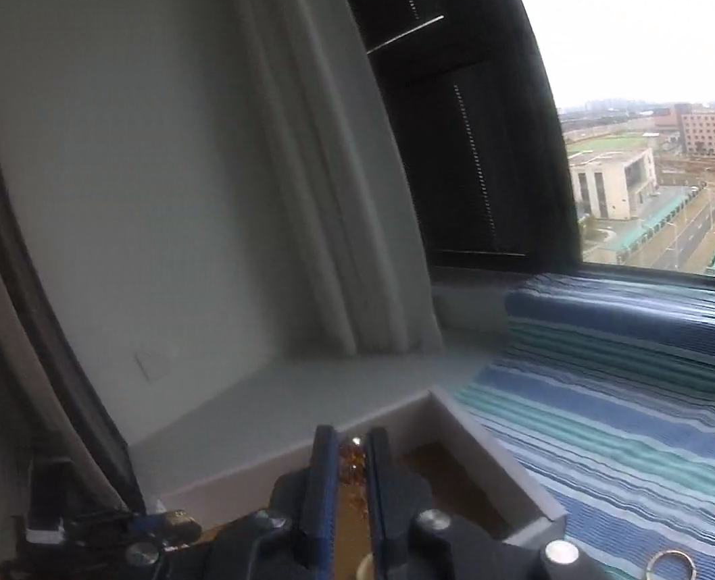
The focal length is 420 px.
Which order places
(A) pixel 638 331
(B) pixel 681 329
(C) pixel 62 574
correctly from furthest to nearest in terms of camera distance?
(A) pixel 638 331
(B) pixel 681 329
(C) pixel 62 574

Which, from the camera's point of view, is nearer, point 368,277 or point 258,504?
point 258,504

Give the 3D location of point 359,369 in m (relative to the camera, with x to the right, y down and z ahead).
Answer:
(0.005, 0.180, 0.928)

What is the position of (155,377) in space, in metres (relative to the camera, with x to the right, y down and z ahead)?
(-0.498, 0.207, 0.917)

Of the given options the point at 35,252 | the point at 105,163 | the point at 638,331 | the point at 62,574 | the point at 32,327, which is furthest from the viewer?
the point at 105,163

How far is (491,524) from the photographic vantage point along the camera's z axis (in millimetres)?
440

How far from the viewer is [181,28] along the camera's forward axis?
853mm

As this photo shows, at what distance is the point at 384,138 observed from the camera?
0.794 meters

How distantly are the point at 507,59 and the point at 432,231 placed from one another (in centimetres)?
51.5

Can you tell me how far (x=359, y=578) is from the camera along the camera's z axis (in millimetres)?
406

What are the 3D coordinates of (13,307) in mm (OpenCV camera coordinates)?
(-662, 17, 595)

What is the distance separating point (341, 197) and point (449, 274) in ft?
1.071

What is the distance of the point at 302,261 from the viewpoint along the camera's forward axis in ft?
3.675

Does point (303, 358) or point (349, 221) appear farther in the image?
point (303, 358)

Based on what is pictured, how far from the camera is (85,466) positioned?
2.175 feet

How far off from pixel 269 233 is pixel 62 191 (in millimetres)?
544

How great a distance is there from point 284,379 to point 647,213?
89.3cm

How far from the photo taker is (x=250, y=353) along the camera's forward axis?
3.485ft

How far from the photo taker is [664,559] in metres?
0.294

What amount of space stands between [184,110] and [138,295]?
0.467 metres

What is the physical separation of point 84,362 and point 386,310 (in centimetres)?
72.7

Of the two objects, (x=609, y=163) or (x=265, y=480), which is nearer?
(x=265, y=480)

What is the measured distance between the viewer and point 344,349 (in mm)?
1018
